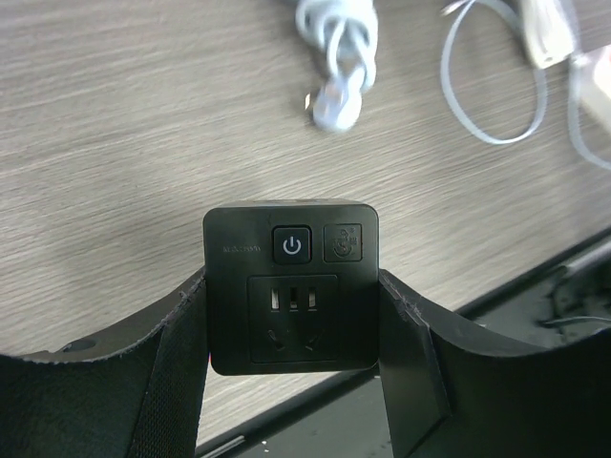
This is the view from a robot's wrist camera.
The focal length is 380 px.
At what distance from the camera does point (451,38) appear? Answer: ~35.5 centimetres
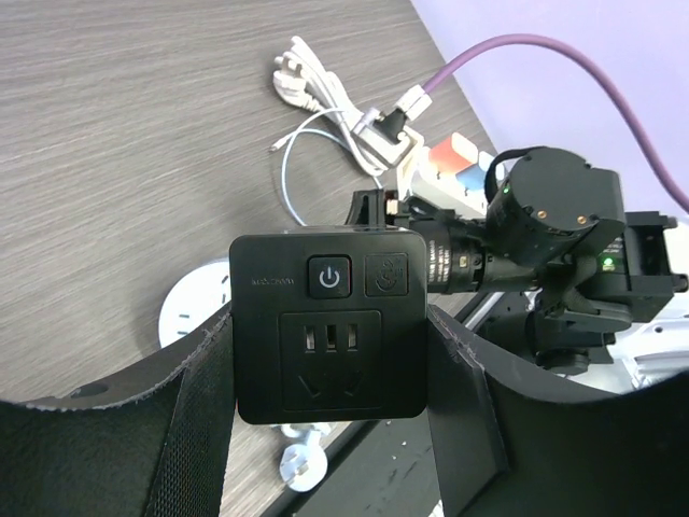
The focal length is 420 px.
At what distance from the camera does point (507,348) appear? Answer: ~48.5 centimetres
